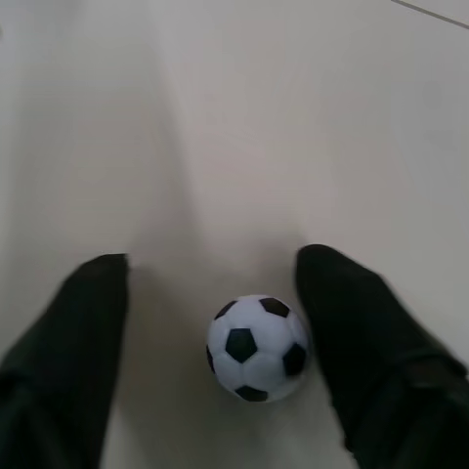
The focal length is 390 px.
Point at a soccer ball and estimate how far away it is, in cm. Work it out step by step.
Pixel: (258, 341)
Edges: (211, 324), (303, 371)
Span in pixels = √((303 − 211)² + (371 − 324)²) = 103 px
True span ≈ 2.2 cm
Depth = focal length × true span / span in pixels = 390 × 2.2 / 103 = 8.3 cm
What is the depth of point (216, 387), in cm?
8.9
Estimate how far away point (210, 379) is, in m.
0.090
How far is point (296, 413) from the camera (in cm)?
8.6
